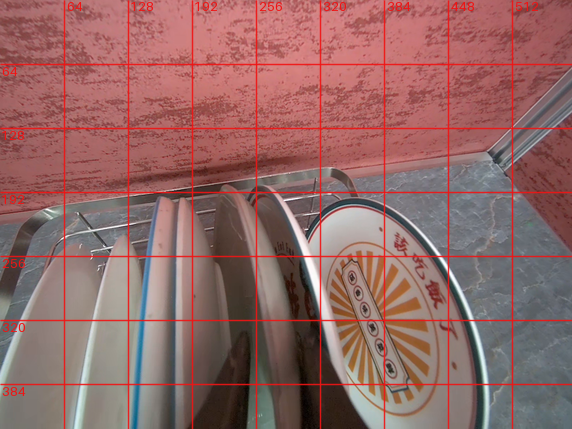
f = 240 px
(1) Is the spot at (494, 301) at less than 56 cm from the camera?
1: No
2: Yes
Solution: 2
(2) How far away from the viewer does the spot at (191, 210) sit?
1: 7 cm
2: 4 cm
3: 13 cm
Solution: 3
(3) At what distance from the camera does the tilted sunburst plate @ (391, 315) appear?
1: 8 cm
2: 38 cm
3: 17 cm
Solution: 3
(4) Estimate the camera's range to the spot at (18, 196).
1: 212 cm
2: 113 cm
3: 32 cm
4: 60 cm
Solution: 3
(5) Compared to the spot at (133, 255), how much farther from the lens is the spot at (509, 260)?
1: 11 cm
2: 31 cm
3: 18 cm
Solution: 3
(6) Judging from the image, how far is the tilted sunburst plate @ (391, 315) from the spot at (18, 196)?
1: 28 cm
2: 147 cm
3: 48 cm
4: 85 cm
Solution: 3
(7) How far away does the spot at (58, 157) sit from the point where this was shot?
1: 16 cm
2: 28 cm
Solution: 2
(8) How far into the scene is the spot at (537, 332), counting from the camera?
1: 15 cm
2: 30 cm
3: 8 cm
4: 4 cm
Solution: 2
